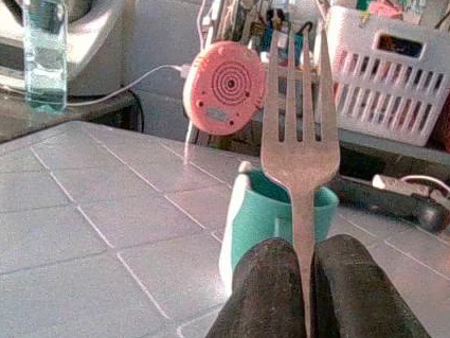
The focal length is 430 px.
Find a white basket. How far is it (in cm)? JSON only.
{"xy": [394, 67], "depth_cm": 72.5}
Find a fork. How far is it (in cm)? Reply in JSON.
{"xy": [303, 163], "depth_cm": 12.7}
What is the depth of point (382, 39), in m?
0.714
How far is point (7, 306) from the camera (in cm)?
27.7
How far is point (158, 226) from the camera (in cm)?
43.9
